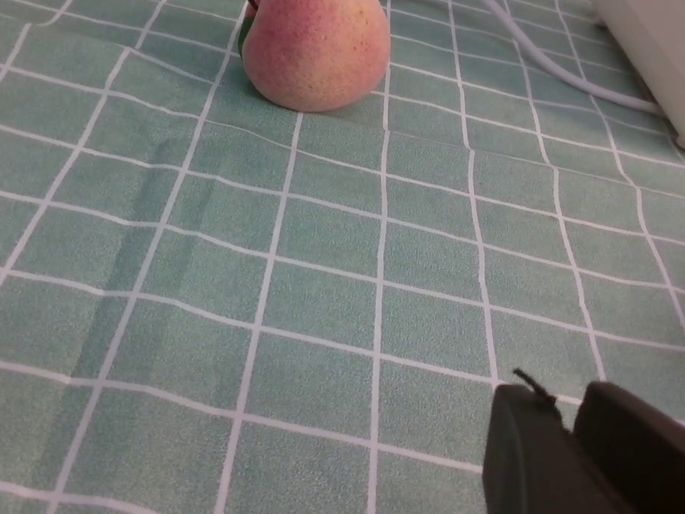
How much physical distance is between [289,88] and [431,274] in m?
0.114

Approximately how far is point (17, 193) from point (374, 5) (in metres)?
0.185

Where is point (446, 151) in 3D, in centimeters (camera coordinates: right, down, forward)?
(5.8, -5.9, 38.4)

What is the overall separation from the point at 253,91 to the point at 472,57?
0.193 m

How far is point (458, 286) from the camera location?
30.6 cm

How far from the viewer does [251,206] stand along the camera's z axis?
0.294 m

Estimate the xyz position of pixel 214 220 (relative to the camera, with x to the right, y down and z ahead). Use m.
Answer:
(-0.053, -0.015, 0.280)

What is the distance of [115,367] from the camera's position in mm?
216

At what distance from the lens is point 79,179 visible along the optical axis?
26.8cm

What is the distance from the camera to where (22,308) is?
219 mm

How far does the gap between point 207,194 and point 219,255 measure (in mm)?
36

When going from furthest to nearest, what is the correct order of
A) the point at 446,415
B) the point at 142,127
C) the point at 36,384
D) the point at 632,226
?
1. the point at 632,226
2. the point at 142,127
3. the point at 446,415
4. the point at 36,384

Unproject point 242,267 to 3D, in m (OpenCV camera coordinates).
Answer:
(-0.040, 0.004, 0.267)

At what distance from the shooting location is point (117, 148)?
0.290 m

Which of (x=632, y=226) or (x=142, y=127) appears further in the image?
(x=632, y=226)

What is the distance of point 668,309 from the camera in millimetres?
341

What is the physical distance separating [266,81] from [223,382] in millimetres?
167

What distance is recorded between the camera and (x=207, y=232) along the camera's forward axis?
0.274 meters

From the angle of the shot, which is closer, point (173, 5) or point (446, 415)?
point (446, 415)

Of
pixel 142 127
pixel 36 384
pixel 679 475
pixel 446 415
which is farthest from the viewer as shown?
pixel 142 127

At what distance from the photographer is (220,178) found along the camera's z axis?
0.983 feet

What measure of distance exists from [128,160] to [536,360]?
19.2 cm

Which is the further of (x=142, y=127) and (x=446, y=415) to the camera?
(x=142, y=127)
